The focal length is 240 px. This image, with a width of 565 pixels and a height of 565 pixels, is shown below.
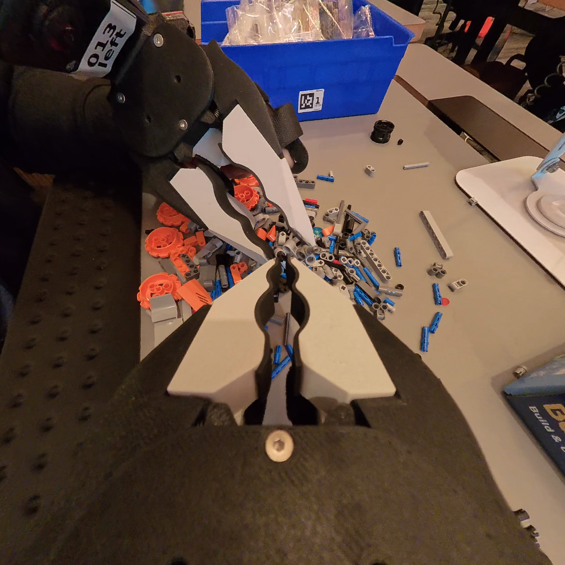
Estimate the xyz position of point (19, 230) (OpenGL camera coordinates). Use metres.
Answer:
(-0.278, 0.055, -0.251)

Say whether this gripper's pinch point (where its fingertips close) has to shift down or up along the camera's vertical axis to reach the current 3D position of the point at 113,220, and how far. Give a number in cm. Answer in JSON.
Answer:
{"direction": "up", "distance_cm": 5.3}

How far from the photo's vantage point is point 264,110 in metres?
0.141

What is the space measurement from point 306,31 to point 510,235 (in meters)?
0.397

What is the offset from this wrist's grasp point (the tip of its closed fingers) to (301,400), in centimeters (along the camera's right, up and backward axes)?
(1.5, -11.0, -3.9)

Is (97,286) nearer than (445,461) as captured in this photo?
No

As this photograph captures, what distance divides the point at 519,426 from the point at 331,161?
355 millimetres

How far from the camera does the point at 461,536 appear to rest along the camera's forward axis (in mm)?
39

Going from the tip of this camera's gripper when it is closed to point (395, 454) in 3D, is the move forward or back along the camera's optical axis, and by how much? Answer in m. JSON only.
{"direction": "back", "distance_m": 0.104}

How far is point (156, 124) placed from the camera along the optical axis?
0.150 meters

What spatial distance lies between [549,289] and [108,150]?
500 mm

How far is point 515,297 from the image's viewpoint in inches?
9.57

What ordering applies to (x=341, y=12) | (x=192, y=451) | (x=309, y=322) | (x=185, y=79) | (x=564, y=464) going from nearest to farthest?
(x=192, y=451) → (x=309, y=322) → (x=185, y=79) → (x=564, y=464) → (x=341, y=12)

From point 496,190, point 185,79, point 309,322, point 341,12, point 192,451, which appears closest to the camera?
point 192,451

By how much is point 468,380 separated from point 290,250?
0.190 metres

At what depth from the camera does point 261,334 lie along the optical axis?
0.081 metres

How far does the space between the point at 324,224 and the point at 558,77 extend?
1897 millimetres

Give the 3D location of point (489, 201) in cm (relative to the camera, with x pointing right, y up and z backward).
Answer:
(26.9, 10.6, -30.9)

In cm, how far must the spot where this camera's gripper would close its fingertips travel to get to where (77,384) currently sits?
18.0

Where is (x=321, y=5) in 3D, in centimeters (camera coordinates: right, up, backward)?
(5.9, 42.1, -35.9)

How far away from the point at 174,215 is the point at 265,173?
16.7 centimetres

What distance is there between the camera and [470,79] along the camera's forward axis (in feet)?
1.647

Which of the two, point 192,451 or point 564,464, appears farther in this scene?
point 564,464

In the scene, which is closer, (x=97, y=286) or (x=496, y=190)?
(x=97, y=286)

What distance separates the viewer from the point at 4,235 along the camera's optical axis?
0.235m

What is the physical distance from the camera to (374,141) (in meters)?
0.378

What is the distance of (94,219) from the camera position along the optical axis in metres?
0.259
